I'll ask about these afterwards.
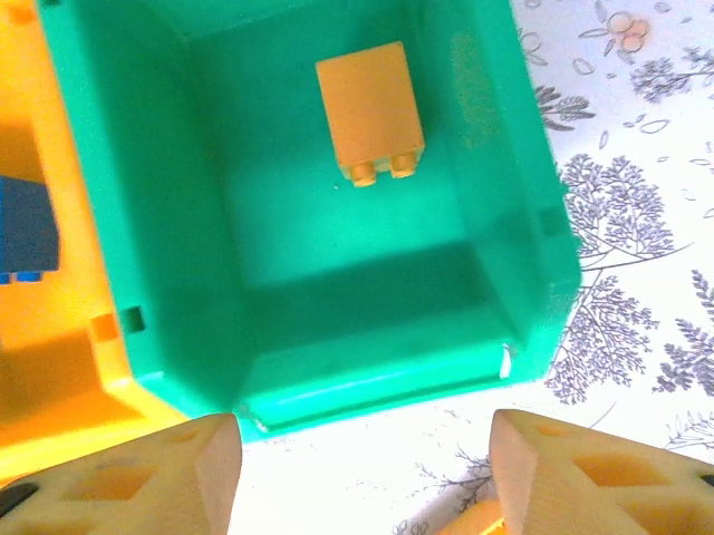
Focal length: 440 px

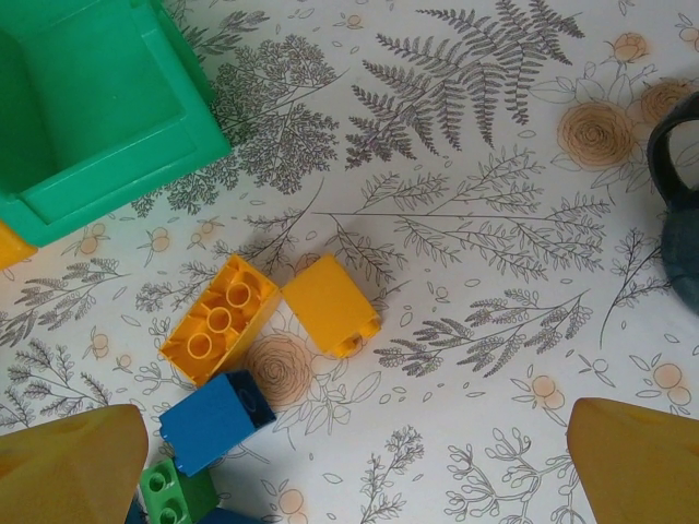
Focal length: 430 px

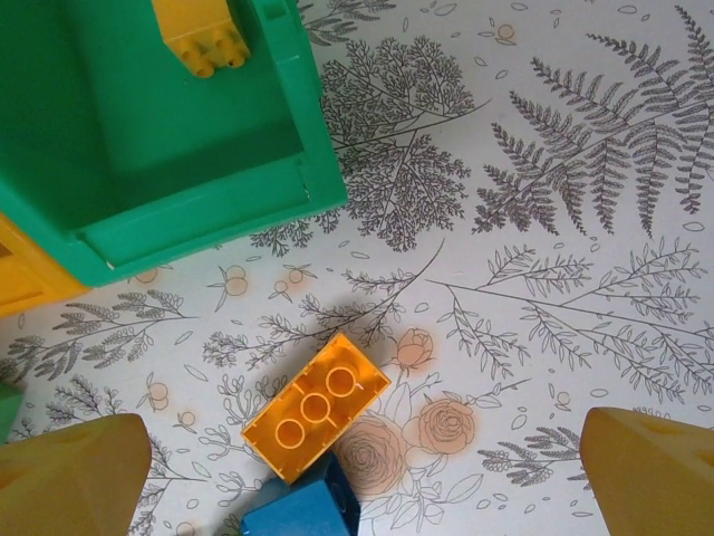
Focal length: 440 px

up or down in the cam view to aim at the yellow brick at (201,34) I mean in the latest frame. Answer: up
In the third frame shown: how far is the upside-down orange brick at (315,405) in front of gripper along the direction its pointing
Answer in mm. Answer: 81 millimetres
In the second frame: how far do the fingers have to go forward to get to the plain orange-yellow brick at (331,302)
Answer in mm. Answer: 104 millimetres
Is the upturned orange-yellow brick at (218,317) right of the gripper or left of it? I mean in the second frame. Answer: left
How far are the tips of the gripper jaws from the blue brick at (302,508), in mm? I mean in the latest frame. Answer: 109 millimetres
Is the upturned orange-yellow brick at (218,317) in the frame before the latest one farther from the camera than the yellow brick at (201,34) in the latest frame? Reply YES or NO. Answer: YES
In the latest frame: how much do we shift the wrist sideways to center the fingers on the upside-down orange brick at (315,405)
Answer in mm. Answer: left by 20 millimetres
